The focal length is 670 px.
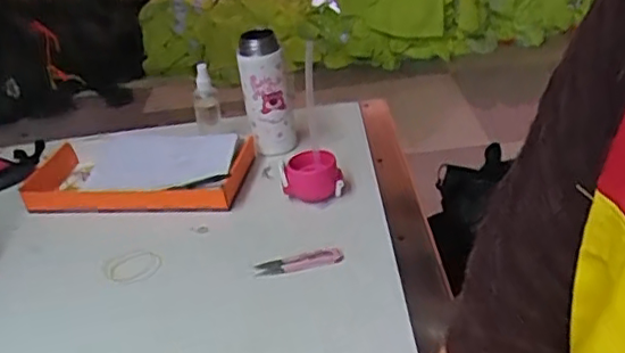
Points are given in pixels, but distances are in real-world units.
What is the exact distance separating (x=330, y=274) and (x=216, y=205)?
22.7cm

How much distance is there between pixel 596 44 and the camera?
0.863 ft

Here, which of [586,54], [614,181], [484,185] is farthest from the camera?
[484,185]

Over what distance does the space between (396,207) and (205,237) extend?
1.036 ft

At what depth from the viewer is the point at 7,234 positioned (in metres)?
0.92

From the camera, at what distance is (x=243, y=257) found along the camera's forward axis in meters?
0.81

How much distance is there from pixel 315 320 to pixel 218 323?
10.3cm

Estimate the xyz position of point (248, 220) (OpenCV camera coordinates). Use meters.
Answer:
(-0.086, 0.059, 0.896)

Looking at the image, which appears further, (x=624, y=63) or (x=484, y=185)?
(x=484, y=185)

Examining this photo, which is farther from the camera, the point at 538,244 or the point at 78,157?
the point at 78,157

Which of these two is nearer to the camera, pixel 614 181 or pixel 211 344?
pixel 614 181

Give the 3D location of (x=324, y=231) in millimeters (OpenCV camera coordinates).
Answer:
(15, 69, 837)

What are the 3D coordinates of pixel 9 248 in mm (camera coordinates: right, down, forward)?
(-402, 96, 888)

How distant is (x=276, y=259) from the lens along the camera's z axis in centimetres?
79.7

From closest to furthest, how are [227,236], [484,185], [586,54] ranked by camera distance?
[586,54] < [227,236] < [484,185]

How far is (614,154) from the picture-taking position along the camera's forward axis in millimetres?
245

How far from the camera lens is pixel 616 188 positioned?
9.51 inches

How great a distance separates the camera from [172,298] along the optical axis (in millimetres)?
749

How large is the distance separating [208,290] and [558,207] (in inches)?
21.71

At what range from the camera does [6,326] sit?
743 mm

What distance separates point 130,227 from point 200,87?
10.11 inches

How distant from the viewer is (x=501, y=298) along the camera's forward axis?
0.962ft

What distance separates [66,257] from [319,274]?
1.069 ft
